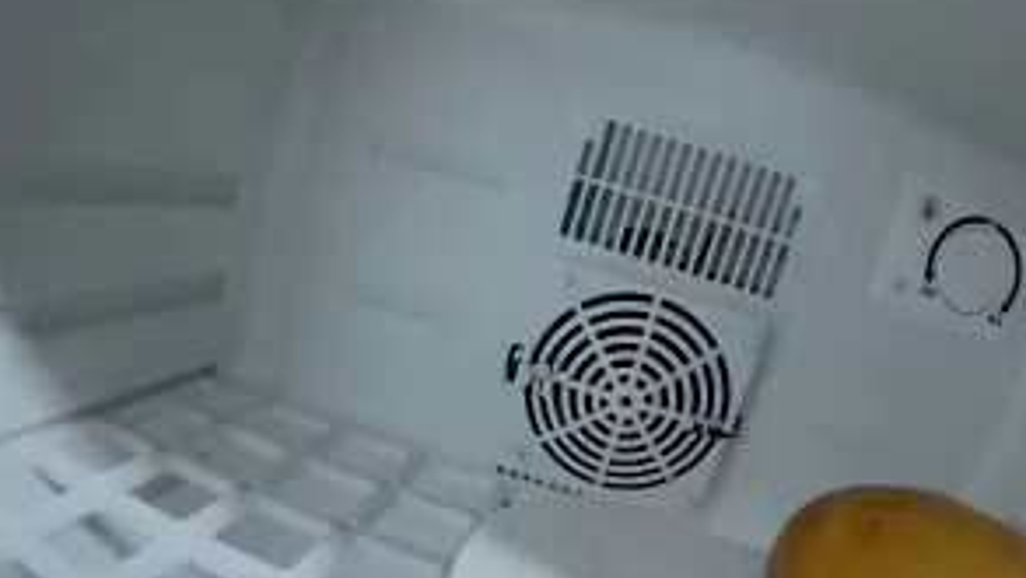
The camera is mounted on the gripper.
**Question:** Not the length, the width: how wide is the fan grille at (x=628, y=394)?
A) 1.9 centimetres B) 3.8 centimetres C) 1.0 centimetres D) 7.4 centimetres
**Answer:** D

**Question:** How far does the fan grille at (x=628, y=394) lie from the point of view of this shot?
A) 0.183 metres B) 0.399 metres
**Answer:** A

